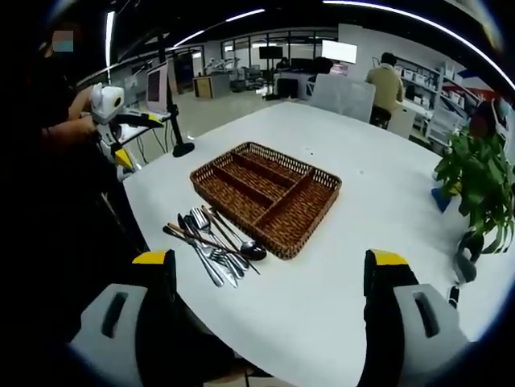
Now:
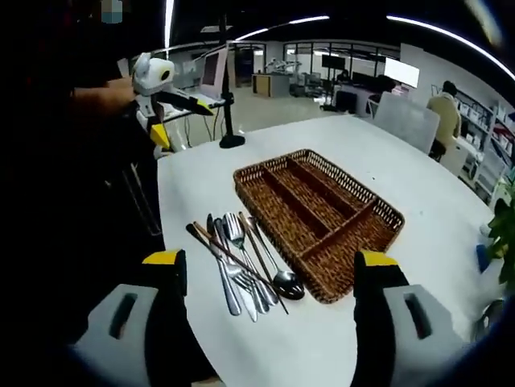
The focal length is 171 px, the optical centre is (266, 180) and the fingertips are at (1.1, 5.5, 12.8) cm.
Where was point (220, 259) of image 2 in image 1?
[196, 246]
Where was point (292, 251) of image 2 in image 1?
[247, 222]
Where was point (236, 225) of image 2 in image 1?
[201, 216]
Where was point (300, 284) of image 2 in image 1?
[260, 246]
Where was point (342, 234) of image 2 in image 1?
[287, 203]
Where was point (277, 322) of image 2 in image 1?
[253, 284]
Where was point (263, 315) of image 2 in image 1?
[240, 280]
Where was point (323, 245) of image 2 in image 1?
[271, 214]
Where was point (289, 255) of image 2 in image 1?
[246, 226]
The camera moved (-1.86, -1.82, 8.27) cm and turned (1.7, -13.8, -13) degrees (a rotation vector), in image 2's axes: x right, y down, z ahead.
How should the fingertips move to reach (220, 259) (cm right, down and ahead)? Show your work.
In image 1: (196, 246)
Lens distortion: too large to triangulate
Depth ≈ 27.4 cm
Right of the camera ≈ -8.2 cm
Down from the camera ≈ 14.1 cm
Offset = (right, down, depth) - fingertips = (-8.2, 14.1, 27.4) - (1.1, 5.5, 12.8) = (-9.3, 8.6, 14.6) cm
Would closing now pinch that exact spot? no
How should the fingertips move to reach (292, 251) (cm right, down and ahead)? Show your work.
In image 1: (247, 222)
Lens distortion: too large to triangulate
Depth ≈ 25.0 cm
Right of the camera ≈ 4.1 cm
Down from the camera ≈ 11.1 cm
Offset = (right, down, depth) - fingertips = (4.1, 11.1, 25.0) - (1.1, 5.5, 12.8) = (3.0, 5.6, 12.2) cm
Would closing now pinch that exact spot? no
